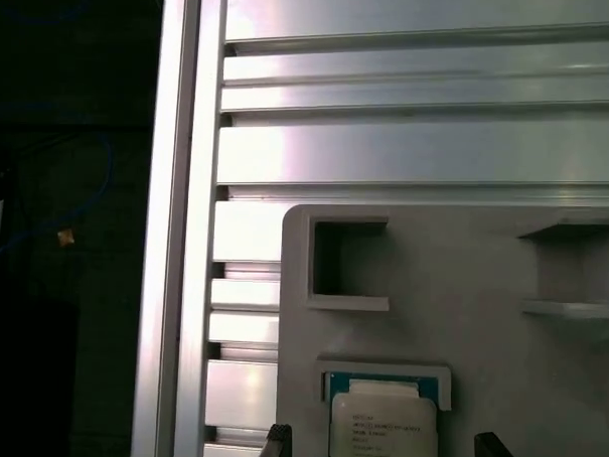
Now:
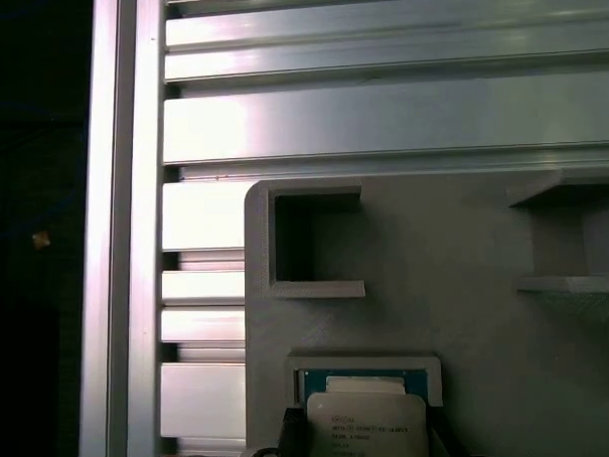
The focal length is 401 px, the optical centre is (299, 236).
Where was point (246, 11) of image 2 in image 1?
[293, 53]
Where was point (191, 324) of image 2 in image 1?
[235, 327]
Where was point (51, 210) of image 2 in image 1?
[76, 210]
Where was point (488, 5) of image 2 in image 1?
[510, 57]
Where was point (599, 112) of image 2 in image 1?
[607, 156]
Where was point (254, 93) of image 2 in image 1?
[299, 125]
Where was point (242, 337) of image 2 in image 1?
[276, 340]
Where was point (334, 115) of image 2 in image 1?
[369, 148]
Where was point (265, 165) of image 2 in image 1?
[305, 189]
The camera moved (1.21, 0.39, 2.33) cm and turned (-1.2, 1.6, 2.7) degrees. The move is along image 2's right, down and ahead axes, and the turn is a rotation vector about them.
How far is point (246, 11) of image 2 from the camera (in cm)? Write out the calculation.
Same point in image 1: (293, 53)
Lens distortion: small
Without the rotation = (293, 53) rotated by (1.2, -1.6, -2.7) degrees = (273, 43)
Shift in y = 43 - 11 = 32 px
Pixels from centre = 43 - 236 = -193 px
Depth = (focal length · move down - pixels from centre · move ahead) / shift = (401 · 0.39 - (-193) · 2.33) / 32 = (156.39 - (-449.69)) / 32 = 606.08 / 32 = 18.9 cm
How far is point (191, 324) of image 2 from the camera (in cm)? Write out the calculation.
Same point in image 1: (235, 327)
Lens distortion: small
Without the rotation = (235, 327) rotated by (1.2, -1.6, -2.7) degrees = (228, 322)
Shift in x = 228 - 191 = 37 px
Pixels from centre = 228 - 299 = -71 px
Depth = (focal length · move right - pixels from centre · move ahead) / shift = (401 · 1.21 - (-71) · 2.33) / 37 = (485.21 - (-165.43)) / 37 = 650.64 / 37 = 17.6 cm
